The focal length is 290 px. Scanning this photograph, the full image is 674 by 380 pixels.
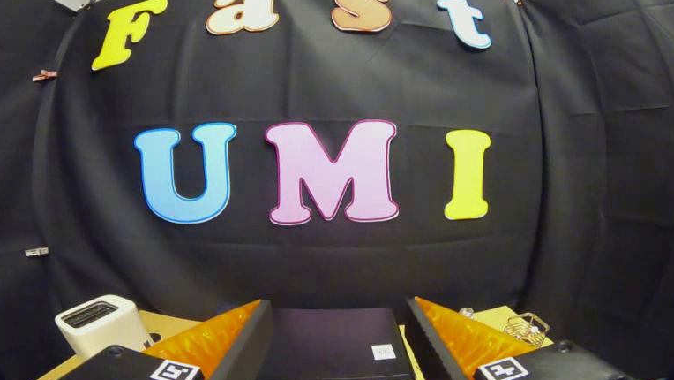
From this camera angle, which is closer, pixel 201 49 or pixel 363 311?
pixel 363 311

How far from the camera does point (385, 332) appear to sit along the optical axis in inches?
15.09

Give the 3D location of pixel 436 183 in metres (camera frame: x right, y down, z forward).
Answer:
(0.283, -0.021, 0.791)

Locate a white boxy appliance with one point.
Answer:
(101, 323)

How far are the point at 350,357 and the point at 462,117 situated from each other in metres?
0.795

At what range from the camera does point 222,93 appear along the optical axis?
2.489 feet

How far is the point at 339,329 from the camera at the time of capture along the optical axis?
407mm

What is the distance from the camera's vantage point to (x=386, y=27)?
0.807 metres

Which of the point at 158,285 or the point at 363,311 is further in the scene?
the point at 158,285

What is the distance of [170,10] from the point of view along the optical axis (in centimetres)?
73.1

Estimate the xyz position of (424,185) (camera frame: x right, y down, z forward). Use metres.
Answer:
(0.247, -0.015, 0.789)

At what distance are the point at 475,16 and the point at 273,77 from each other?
2.708 ft

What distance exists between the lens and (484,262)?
31.71 inches

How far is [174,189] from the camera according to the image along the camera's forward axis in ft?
2.426

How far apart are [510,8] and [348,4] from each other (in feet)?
2.403

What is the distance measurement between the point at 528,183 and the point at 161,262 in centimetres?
121.2

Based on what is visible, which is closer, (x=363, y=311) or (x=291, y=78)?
(x=363, y=311)

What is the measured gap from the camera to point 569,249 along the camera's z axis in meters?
0.723
